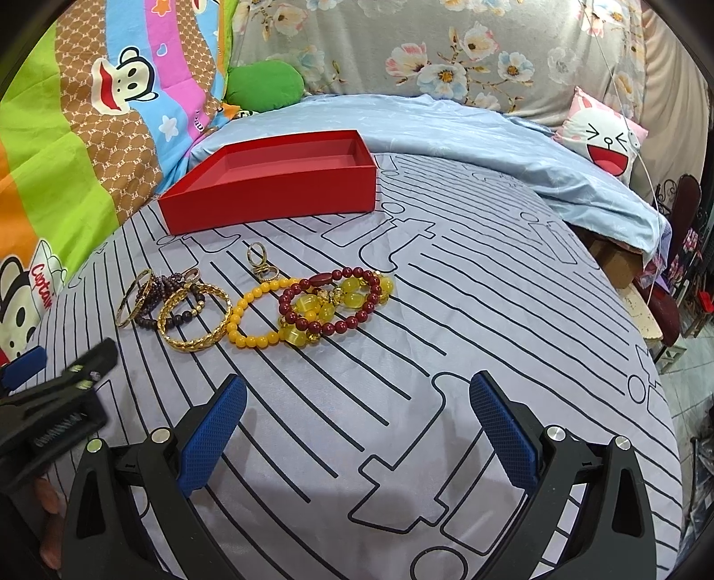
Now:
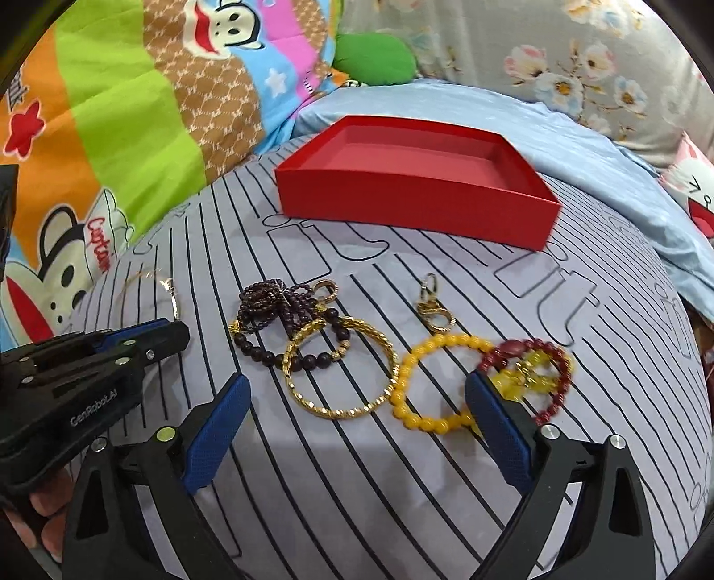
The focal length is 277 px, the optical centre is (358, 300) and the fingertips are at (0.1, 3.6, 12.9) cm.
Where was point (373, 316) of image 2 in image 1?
[222, 283]
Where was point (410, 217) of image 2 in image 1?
[256, 212]
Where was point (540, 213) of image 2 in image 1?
[359, 179]
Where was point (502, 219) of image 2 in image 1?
[329, 193]
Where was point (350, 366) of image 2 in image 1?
[204, 317]
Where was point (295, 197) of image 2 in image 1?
[174, 218]
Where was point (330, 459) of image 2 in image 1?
[189, 378]
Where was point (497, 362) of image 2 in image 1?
[303, 290]
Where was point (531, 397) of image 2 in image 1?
[344, 311]
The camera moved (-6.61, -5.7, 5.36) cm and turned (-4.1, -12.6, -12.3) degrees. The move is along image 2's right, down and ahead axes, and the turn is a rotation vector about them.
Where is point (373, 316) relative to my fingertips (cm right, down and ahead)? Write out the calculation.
Same point in image 1: (222, 283)
Lens distortion: too large to triangulate
Depth by eye ≈ 16.9 cm
Right of the camera = (x - centre x) · depth / focal length = (373 - 358) · 16.9 / 277 = 0.9 cm
Down from the camera = (y - centre y) · depth / focal length = (316 - 300) · 16.9 / 277 = 1.0 cm
Offset = (right, down, depth) - fingertips = (0.9, 1.0, 16.9) - (0.1, 3.6, 12.9) = (0.8, -2.6, 4.0) cm
Between the fingers? no
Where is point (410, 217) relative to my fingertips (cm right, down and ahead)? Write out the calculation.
Same point in image 1: (256, 212)
Lens distortion: too large to triangulate
Depth by eye ≈ 21.6 cm
Right of the camera ≈ 4.2 cm
Down from the camera ≈ -6.8 cm
Offset = (right, down, depth) - fingertips = (4.2, -6.8, 21.6) - (0.1, 3.6, 12.9) = (4.1, -10.4, 8.7) cm
Between the fingers? no
